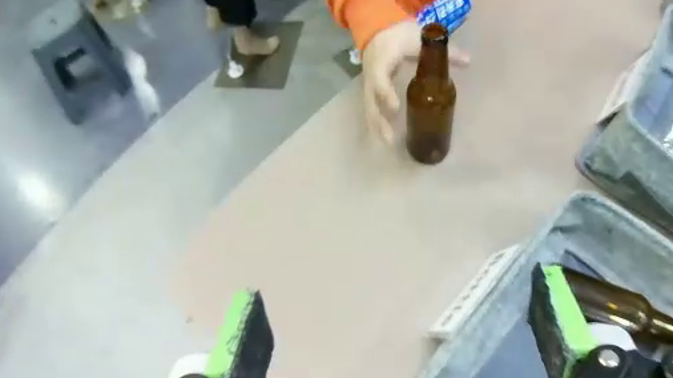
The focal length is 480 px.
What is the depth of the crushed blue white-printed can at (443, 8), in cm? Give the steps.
Real size ≈ 4.9 cm
Edges: (435, 0), (459, 24)
Size in pixels = sqrt((459 - 435)^2 + (24 - 0)^2) = 34 px
Depth = focal length * real size / size in pixels = 480 * 4.9 / 34 = 69.2 cm
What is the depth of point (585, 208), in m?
0.48
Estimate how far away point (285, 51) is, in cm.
192.1
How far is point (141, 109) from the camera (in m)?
1.81
